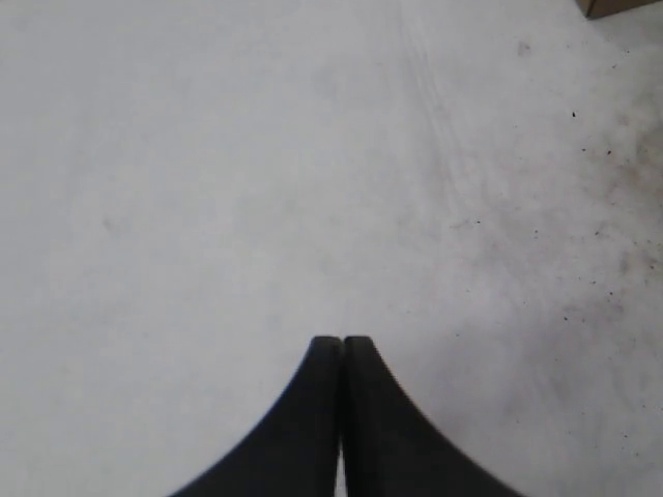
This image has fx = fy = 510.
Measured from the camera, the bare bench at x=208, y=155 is 0.325m away.
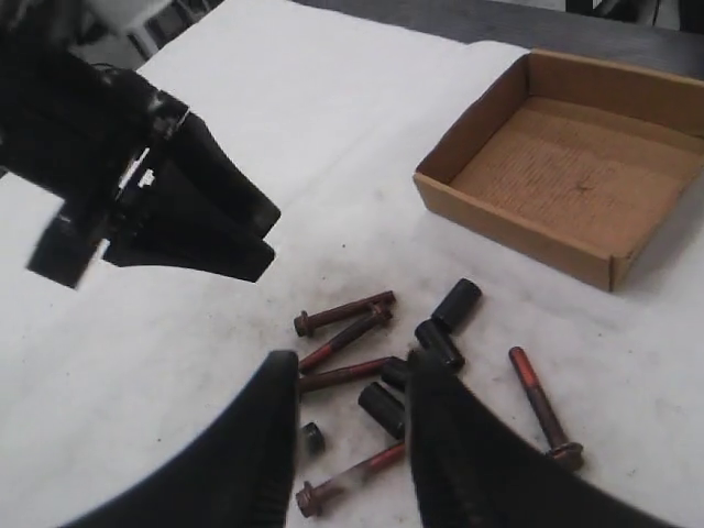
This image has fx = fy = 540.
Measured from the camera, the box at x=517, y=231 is 0.361m away.
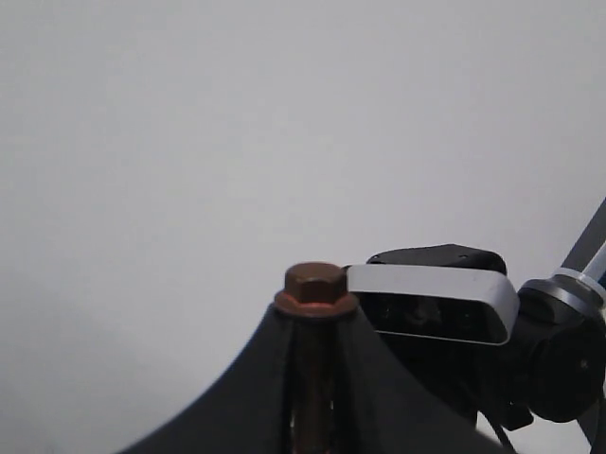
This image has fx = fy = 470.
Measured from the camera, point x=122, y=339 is 0.740m away.
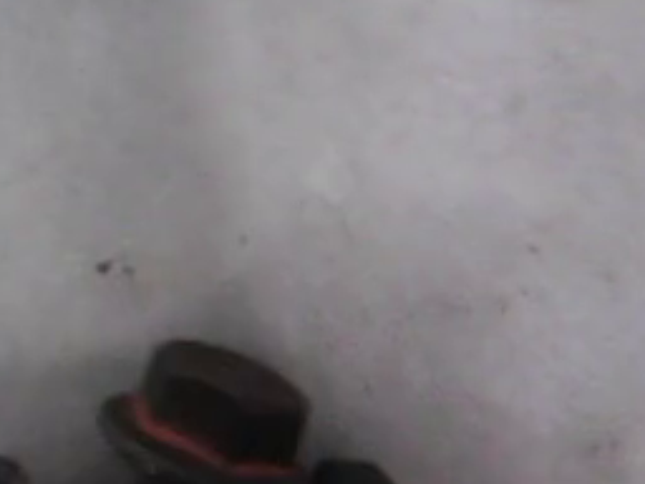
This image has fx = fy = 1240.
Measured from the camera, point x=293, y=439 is 0.116m away.
